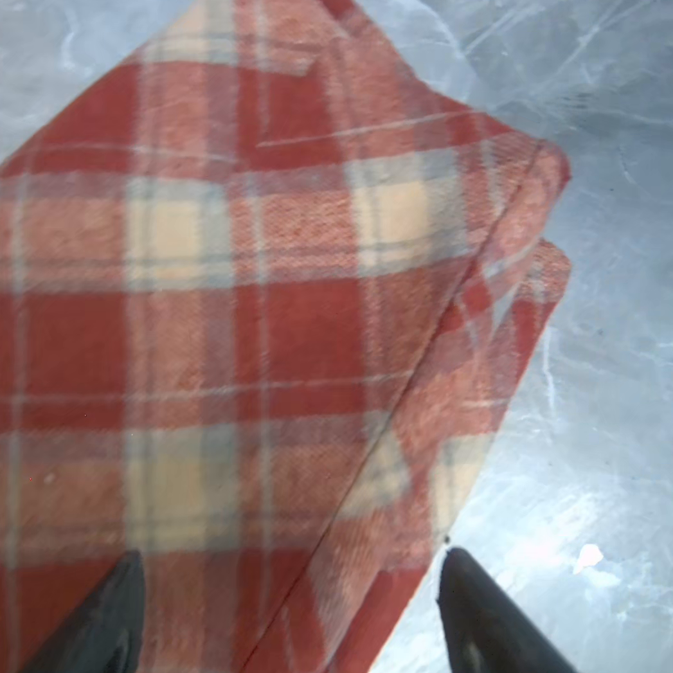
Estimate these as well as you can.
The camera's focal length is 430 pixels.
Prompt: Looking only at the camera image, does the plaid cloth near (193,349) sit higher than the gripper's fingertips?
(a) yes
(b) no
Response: a

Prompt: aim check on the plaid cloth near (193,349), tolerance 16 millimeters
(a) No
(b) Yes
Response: a

